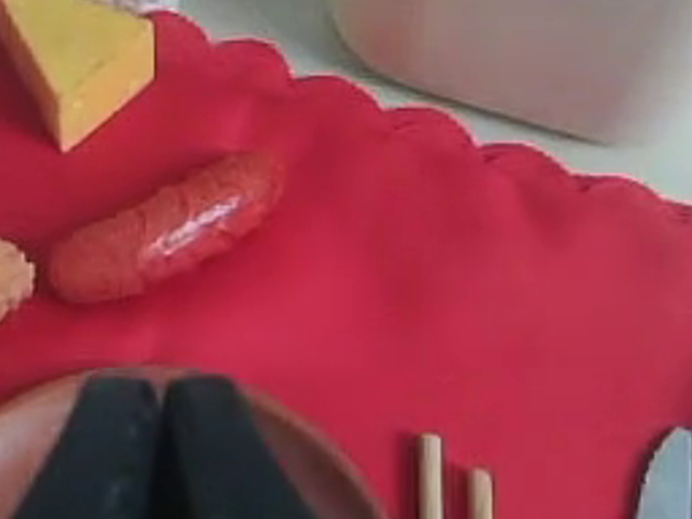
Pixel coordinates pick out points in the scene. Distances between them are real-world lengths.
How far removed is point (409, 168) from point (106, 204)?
0.373 ft

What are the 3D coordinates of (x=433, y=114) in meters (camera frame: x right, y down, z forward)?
(0.034, -0.056, 0.523)

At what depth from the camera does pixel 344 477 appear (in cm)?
41.2

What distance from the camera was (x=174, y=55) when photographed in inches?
20.36

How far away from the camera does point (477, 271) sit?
1.579 feet

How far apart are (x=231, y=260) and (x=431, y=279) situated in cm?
7.0

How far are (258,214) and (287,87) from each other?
7.3 centimetres

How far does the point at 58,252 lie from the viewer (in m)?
0.44

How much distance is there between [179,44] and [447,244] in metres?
0.13

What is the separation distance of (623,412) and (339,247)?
0.347 ft

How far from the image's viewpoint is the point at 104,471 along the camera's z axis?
9.8 centimetres

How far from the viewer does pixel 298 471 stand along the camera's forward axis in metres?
0.42

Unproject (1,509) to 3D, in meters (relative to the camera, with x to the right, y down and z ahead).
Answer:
(-0.102, 0.074, 0.396)

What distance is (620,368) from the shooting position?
18.43 inches

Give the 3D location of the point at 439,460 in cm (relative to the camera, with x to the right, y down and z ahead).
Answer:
(2.8, 6.2, 43.5)

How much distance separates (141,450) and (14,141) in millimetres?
400

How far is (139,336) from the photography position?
1.453 ft

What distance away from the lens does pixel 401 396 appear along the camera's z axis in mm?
450
